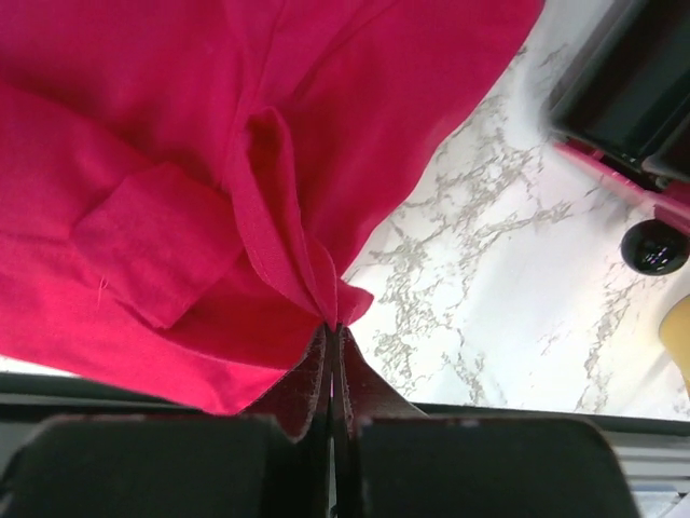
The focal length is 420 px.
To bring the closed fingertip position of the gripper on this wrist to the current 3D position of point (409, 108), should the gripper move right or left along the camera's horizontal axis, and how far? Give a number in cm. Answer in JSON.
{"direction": "right", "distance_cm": 3.0}

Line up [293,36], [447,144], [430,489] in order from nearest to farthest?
[430,489] → [293,36] → [447,144]

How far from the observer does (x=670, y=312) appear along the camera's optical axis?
0.987 ft

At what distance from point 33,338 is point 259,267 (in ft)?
0.432

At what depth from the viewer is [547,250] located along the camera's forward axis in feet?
0.840

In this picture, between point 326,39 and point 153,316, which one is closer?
point 326,39

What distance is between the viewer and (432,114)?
18.0 cm

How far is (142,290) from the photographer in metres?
0.178

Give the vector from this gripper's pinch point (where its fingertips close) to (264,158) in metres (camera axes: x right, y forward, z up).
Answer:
(-0.027, 0.008, 0.059)

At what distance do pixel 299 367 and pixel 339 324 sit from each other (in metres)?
0.034

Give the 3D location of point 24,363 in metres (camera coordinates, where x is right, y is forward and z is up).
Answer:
(-0.177, 0.231, -0.057)

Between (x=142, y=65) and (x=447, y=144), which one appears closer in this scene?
(x=142, y=65)

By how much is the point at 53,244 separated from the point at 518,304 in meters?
0.259

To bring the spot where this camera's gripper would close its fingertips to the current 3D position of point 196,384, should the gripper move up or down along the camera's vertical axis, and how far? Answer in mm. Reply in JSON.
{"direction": "down", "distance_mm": 47}

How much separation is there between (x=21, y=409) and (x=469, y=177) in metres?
0.293

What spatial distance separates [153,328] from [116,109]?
0.310 feet

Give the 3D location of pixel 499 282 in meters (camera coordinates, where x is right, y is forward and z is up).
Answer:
(0.098, 0.262, -0.014)

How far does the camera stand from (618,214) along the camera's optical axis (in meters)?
0.251

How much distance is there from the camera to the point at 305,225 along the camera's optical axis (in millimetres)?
195

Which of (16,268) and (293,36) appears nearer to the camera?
(293,36)

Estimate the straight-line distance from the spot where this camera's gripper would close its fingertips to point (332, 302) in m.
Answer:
0.012

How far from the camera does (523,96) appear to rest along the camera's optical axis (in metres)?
0.203

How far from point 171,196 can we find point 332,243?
7.5 centimetres

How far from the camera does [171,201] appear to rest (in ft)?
0.566

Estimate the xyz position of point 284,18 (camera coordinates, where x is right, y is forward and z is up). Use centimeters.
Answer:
(-2.1, 15.2, 8.8)

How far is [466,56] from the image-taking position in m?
0.170

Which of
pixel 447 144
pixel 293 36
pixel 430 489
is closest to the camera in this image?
pixel 430 489
